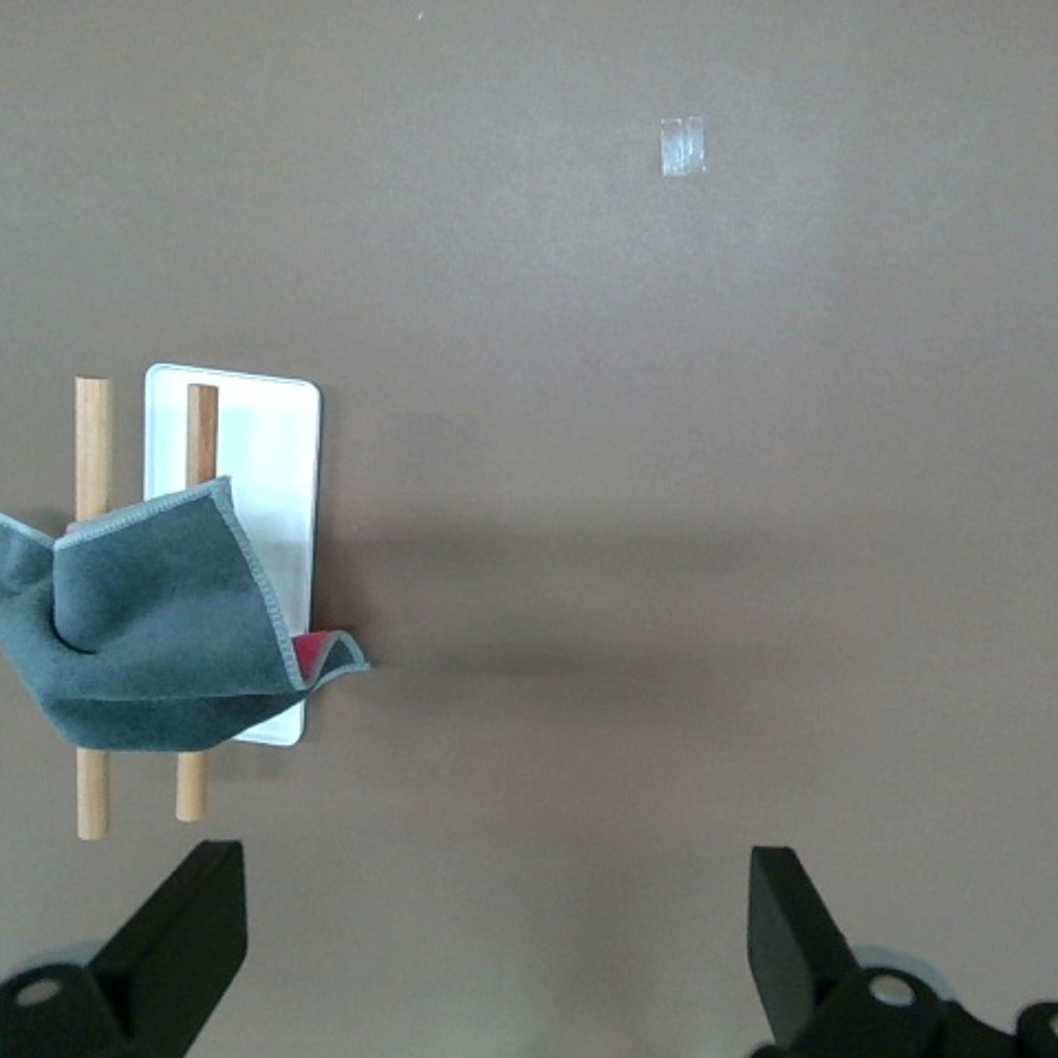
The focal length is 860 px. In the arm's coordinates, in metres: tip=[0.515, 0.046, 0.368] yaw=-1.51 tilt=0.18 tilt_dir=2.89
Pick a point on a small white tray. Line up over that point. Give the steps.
Small white tray: pixel (272, 417)
Spot straight below the gripper: (571, 483)
Gap right in the image ~ -0.184 m
Gap up in the image ~ 0.044 m
Image right, in the arm's axes = (cos(yaw), sin(yaw)) = (cos(-1.51), sin(-1.51)) = (0.061, -0.998)
Image up, in the arm's axes = (-sin(yaw), cos(yaw)) = (0.998, 0.061)
Move = gap right * image right + gap up * image up = -0.184 * (0.061, -0.998) + 0.044 * (0.998, 0.061) = (0.033, 0.186) m
New position = tip + move = (0.515, 0.046) + (0.033, 0.186) = (0.548, 0.232) m
Distance to move = sqrt(0.033**2 + 0.186**2) = 0.189 m
Already lined up (within 0.02 m)? 0.189 >= 0.02, so no
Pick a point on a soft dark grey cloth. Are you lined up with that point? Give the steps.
Soft dark grey cloth: pixel (139, 622)
Spot straight below the gripper: (571, 483)
Gap right in the image ~ -0.209 m
Gap up in the image ~ -0.040 m
Image right, in the arm's axes = (cos(yaw), sin(yaw)) = (cos(-1.51), sin(-1.51)) = (0.061, -0.998)
Image up, in the arm's axes = (-sin(yaw), cos(yaw)) = (0.998, 0.061)
Move = gap right * image right + gap up * image up = -0.209 * (0.061, -0.998) + (-0.040) * (0.998, 0.061) = (-0.053, 0.206) m
New position = tip + move = (0.515, 0.046) + (-0.053, 0.206) = (0.462, 0.252) m
Distance to move = sqrt((-0.053)**2 + 0.206**2) = 0.213 m
Lined up (within 0.02 m)? 0.213 >= 0.02, so no
